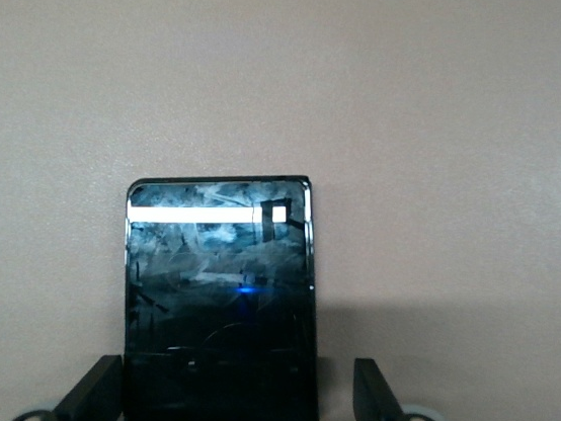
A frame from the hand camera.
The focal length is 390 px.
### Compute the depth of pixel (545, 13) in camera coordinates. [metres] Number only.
0.183

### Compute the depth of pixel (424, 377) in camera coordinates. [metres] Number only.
0.159

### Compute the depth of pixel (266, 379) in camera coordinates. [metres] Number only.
0.146

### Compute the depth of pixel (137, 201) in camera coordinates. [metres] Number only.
0.152

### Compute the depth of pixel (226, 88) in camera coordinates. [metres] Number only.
0.169

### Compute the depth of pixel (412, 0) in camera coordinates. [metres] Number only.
0.180

